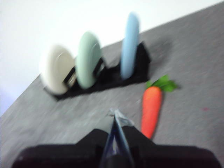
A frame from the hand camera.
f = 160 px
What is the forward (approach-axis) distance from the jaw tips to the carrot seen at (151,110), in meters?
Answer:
The carrot seen at (151,110) is 0.185 meters ahead.
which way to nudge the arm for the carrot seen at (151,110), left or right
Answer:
right
